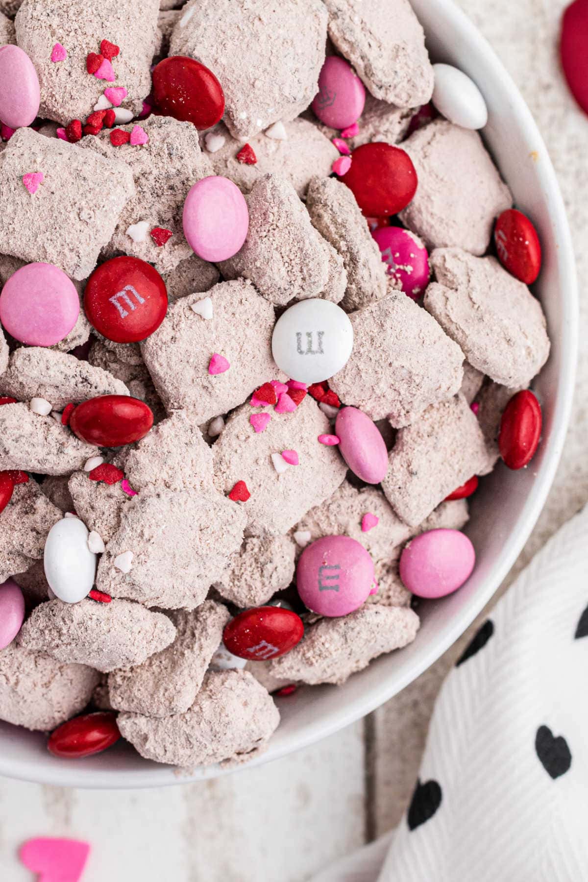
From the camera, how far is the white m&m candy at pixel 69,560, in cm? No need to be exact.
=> 19 cm or so.
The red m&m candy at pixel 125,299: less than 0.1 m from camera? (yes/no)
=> no
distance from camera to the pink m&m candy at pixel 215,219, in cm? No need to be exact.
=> I'd say 19 cm.
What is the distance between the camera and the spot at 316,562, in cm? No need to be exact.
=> 21 cm, roughly.
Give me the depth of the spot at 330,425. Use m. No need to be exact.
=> I'd say 0.21 m.
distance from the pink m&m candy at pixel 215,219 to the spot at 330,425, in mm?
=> I'd say 42 mm.
